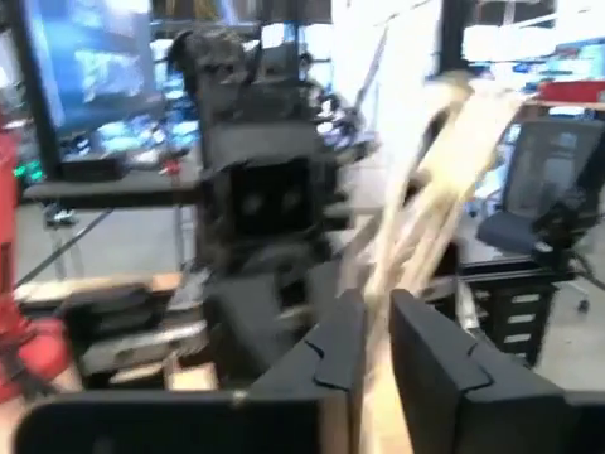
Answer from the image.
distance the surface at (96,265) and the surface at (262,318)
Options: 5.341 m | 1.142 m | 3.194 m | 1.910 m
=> 3.194 m
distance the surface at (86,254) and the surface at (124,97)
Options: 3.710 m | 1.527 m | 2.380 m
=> 2.380 m
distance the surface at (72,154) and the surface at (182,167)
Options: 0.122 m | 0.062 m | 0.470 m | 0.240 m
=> 0.240 m
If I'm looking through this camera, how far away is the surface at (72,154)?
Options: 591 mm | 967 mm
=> 967 mm
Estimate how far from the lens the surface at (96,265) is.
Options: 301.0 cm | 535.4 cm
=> 301.0 cm
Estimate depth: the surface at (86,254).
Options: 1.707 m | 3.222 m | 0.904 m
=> 3.222 m
